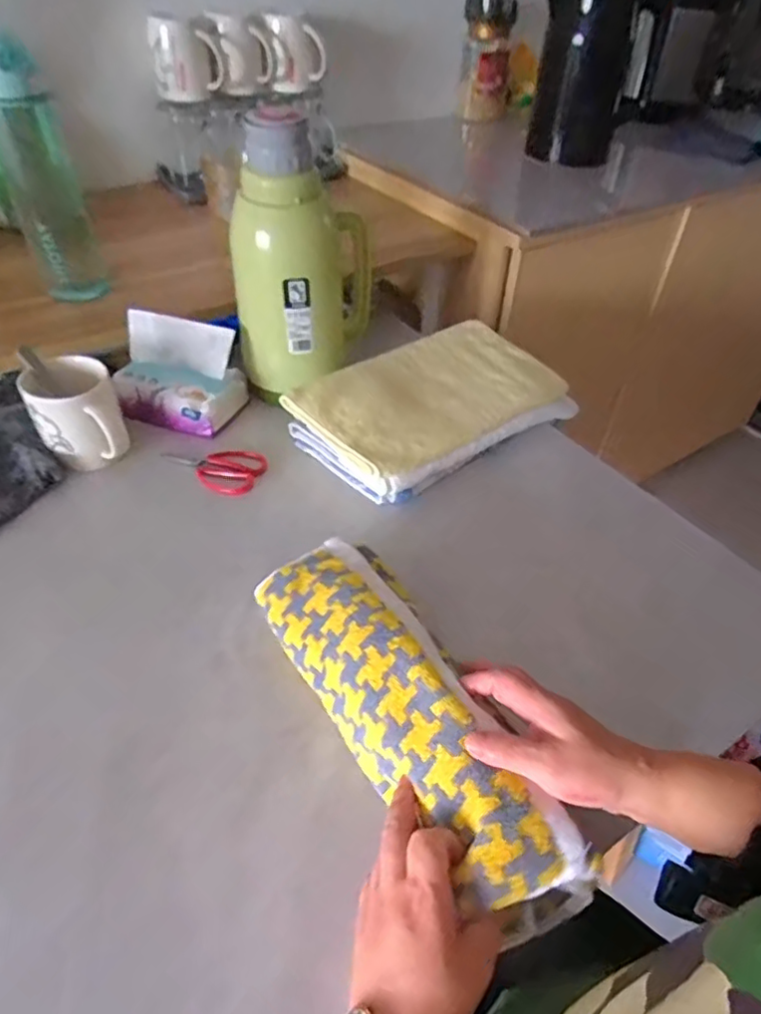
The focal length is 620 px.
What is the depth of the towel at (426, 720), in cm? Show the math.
Opposite edges: (295, 559), (563, 923)
Real size ≈ 33.5 cm
Apparent size = √((563 - 295)² + (923 - 559)²) = 452 px
Depth = focal length × real size / apparent size = 620 × 33.5 / 452 = 46.0 cm
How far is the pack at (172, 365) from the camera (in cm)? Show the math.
Opposite edges: (114, 374), (247, 403)
Real size ≈ 16.1 cm
Apparent size = √((247 - 114)² + (403 - 374)²) = 136 px
Depth = focal length × real size / apparent size = 620 × 16.1 / 136 = 73.4 cm
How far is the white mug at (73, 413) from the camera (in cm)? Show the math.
Opposite edges: (56, 357), (92, 471)
Real size ≈ 12.9 cm
Apparent size = √((92 - 56)² + (471 - 357)²) = 120 px
Depth = focal length × real size / apparent size = 620 × 12.9 / 120 = 66.7 cm
